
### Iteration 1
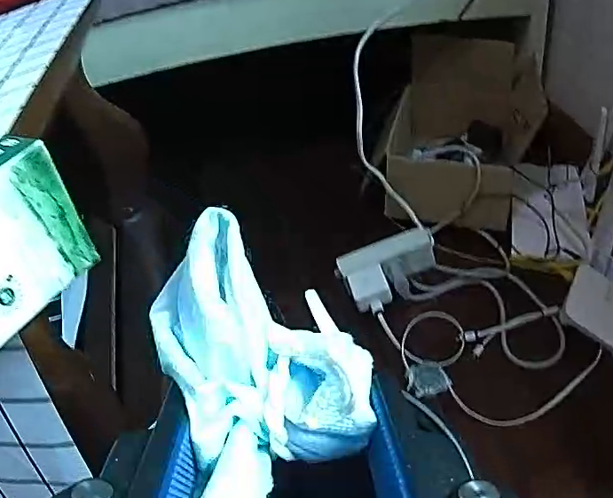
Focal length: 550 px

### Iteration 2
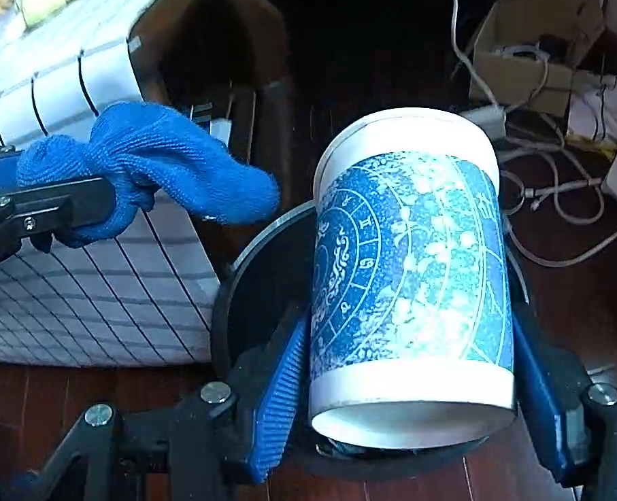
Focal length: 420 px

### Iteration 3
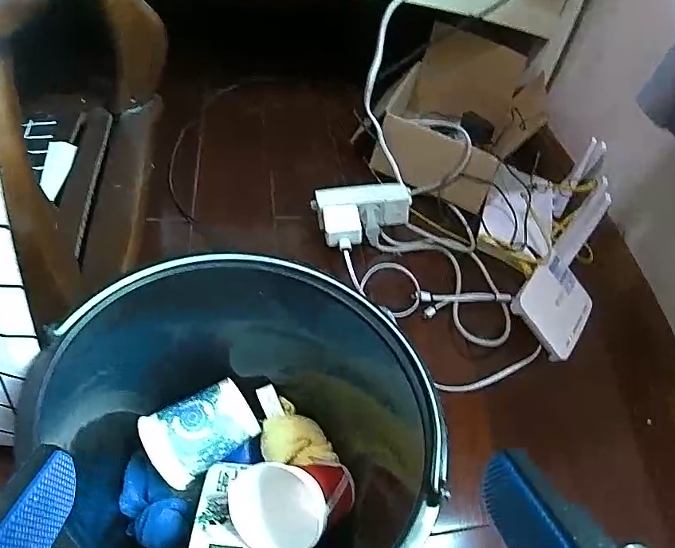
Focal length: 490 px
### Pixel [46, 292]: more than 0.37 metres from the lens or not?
no

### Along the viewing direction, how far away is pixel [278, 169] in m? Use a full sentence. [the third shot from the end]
The scene depth at pixel [278, 169] is 0.991 metres.

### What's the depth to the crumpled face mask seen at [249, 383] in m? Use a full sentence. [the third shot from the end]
The range from the camera to the crumpled face mask seen at [249, 383] is 0.105 metres.

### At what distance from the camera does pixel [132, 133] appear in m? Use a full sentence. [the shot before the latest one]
The scene depth at pixel [132, 133] is 0.150 metres.

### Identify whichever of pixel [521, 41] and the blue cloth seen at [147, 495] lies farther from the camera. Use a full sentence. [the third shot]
When pixel [521, 41] and the blue cloth seen at [147, 495] are compared by camera distance, the farther is pixel [521, 41].

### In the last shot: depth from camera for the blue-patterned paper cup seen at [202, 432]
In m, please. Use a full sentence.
The distance from the camera to the blue-patterned paper cup seen at [202, 432] is 0.353 metres.

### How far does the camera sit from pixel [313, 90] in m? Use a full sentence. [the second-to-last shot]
From where the picture was taken, pixel [313, 90] is about 0.846 metres away.

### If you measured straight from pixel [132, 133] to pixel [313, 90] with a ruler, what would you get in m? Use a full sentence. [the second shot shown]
Measured in 3D, the distance from pixel [132, 133] to pixel [313, 90] is 0.760 metres.

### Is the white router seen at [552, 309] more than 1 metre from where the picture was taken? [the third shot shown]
no

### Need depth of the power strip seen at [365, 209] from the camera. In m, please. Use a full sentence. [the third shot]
Along the camera's viewing axis, the power strip seen at [365, 209] is 0.671 metres out.

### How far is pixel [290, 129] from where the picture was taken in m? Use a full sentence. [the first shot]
The distance from the camera to pixel [290, 129] comes out to 1.091 metres.

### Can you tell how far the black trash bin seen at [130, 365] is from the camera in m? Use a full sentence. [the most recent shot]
Along the camera's viewing axis, the black trash bin seen at [130, 365] is 0.333 metres out.

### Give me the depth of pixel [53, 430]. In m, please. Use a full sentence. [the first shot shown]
The photo places pixel [53, 430] at a depth of 0.285 metres.

